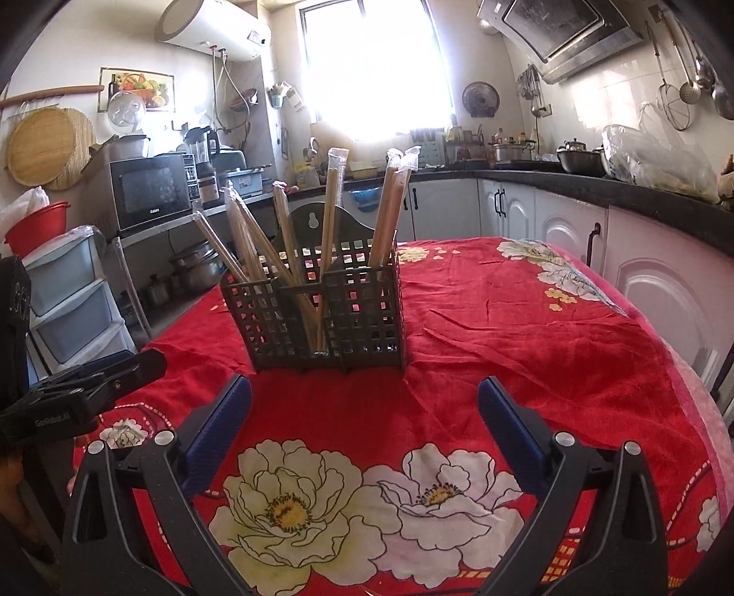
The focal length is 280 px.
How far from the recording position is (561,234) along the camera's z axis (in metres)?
0.583

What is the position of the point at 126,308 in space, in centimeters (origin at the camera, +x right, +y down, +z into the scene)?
(-98.3, 3.0, 85.3)

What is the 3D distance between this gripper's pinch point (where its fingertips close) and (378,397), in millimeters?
119

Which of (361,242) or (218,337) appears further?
(218,337)

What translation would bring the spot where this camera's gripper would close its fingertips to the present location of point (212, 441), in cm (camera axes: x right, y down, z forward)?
(-5.1, 0.9, -5.6)

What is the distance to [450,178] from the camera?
57.90 inches

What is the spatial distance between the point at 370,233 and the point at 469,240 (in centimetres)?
35.6

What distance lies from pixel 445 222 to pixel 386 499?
1631 mm

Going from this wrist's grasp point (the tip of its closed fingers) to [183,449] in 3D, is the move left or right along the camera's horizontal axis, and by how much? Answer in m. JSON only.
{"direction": "left", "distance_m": 0.054}

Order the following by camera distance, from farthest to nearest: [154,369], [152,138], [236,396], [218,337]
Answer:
[152,138] → [218,337] → [154,369] → [236,396]

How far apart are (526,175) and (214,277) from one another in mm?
1297

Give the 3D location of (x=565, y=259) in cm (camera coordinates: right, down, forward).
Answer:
(40.6, -8.5, 46.1)

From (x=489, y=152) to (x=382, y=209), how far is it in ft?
6.460

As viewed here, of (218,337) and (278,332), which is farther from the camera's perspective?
(218,337)

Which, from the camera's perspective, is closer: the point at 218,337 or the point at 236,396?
the point at 236,396

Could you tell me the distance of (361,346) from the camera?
0.271 meters

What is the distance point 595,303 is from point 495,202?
39.21 inches

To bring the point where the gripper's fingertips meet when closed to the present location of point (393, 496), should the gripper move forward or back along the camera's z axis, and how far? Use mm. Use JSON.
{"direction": "forward", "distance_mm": 20}

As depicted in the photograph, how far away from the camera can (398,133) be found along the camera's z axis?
189.5cm

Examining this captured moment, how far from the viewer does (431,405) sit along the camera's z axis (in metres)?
0.216

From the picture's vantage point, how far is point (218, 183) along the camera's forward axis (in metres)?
1.159

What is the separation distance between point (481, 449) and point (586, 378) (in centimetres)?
12.4

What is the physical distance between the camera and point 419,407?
0.712 ft

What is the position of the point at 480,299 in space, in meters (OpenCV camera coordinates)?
(0.153, -0.002, 0.351)

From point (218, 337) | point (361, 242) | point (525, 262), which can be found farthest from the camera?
point (525, 262)

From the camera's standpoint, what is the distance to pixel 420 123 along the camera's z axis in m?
1.861

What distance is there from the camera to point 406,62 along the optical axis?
1660mm
